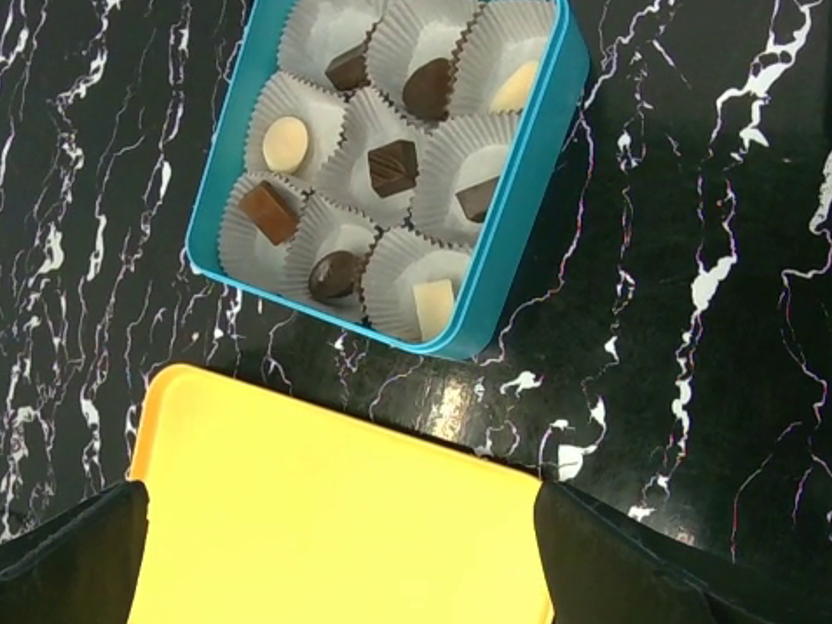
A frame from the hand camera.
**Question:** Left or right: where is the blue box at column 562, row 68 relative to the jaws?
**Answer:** right

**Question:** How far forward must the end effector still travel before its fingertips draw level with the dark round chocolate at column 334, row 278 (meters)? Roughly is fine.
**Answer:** 0.24 meters

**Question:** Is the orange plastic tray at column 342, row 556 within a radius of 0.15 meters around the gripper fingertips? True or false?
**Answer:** false

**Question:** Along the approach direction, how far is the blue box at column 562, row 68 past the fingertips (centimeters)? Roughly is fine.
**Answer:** 25 centimeters

